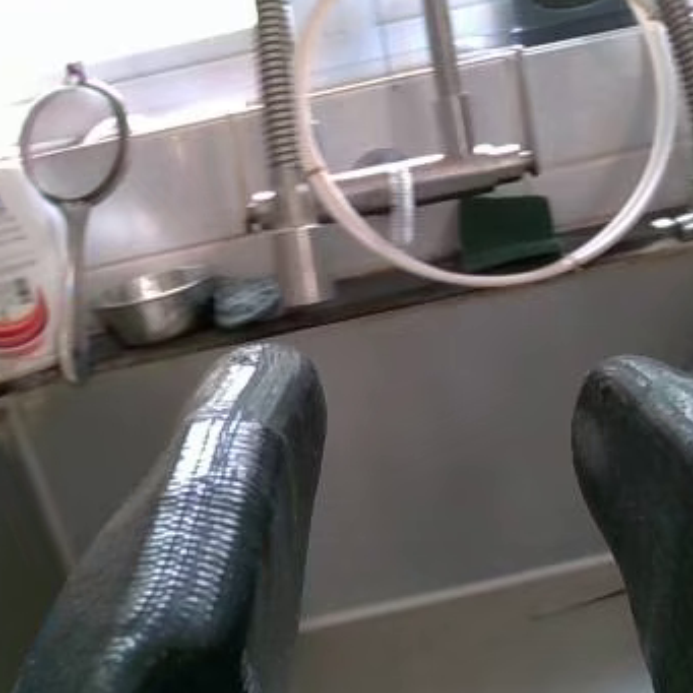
Is the small steel bowl at (155, 307) too broad to fit between fingers with a 5.4 centimetres opening? -> yes
To sit in the horizontal centre of the image, should the small steel bowl at (155, 307) move right or left? -> right
